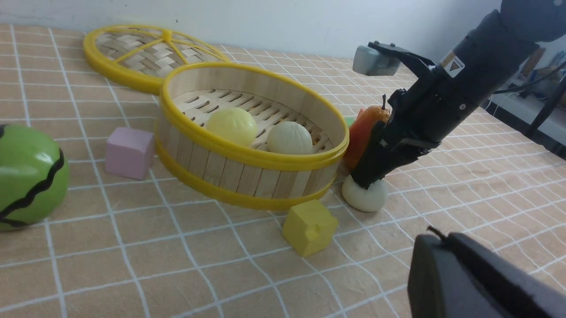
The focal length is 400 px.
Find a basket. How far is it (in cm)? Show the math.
Location: (258, 179)
Opposite edges: (159, 114), (339, 160)
Size in the image = √((339 − 159)² + (160 − 114)²) = 186 px
True size ≈ 19.2 cm
Depth = focal length × true size / size in the image = 400 × 19.2 / 186 = 41.3 cm
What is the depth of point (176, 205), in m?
0.373
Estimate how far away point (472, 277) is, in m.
0.093
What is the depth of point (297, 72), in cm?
79.7
